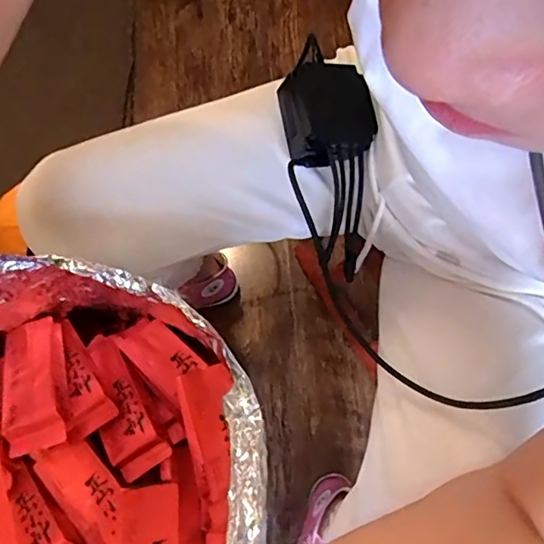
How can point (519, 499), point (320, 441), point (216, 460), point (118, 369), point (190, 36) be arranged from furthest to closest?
point (190, 36), point (320, 441), point (118, 369), point (216, 460), point (519, 499)

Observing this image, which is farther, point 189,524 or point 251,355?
point 251,355

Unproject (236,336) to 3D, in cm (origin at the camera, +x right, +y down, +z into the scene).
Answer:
(-6.0, 10.7, 86.9)

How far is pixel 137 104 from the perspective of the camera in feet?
3.38

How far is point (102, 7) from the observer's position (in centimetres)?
109.1

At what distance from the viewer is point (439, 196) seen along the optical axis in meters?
0.45

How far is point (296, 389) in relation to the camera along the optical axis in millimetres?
846

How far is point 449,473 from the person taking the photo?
15.29 inches

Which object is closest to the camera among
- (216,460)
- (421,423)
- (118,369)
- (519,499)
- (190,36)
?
(519,499)

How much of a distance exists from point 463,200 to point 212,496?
340 mm

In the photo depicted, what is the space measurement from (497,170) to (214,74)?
0.88 m

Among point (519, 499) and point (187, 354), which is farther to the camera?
point (187, 354)

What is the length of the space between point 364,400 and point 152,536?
0.45 metres

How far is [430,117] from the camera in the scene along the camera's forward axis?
302 mm

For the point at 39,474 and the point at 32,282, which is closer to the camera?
the point at 32,282

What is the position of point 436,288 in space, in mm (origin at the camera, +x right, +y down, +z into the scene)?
(167, 17, 527)

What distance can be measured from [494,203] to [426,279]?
0.811 feet

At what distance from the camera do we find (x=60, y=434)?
1.559 ft

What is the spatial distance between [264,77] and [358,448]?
74.0 centimetres

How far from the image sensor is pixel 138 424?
19.71 inches

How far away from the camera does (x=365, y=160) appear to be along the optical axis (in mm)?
505

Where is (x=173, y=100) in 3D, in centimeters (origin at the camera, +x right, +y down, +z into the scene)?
(-19.8, -34.4, 104.4)

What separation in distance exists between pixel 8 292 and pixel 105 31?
0.87 metres
